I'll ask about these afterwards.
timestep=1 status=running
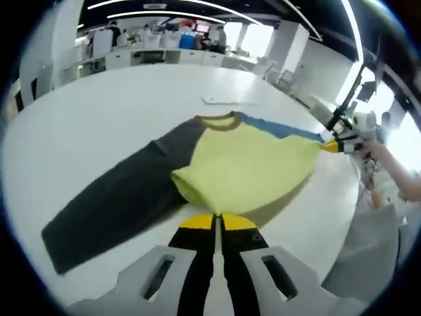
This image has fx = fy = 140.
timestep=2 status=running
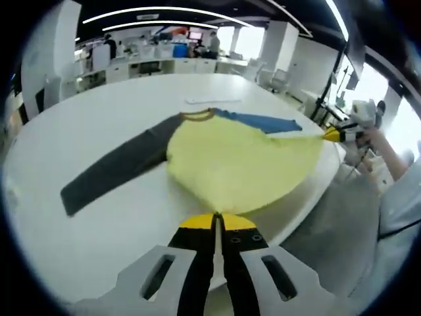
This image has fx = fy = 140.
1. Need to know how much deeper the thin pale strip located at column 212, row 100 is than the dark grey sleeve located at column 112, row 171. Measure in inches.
Close to 14.4 inches.
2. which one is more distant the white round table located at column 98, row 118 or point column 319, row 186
The white round table located at column 98, row 118 is the farther one.
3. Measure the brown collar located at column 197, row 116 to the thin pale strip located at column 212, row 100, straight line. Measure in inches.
Best guess: 7.6 inches.
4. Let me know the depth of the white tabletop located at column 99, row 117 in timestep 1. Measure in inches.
About 10.9 inches from the camera.
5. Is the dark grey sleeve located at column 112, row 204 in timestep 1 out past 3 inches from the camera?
Yep.
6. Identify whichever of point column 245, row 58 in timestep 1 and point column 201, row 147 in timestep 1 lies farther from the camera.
I think point column 245, row 58 in timestep 1.
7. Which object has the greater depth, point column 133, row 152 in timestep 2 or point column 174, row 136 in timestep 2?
My answer is point column 174, row 136 in timestep 2.
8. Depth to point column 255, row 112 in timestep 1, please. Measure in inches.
Roughly 19.0 inches.
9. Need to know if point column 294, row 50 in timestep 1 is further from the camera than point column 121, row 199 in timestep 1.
Yep.
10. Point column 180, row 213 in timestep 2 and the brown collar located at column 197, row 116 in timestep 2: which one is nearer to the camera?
Point column 180, row 213 in timestep 2 is the nearer one.
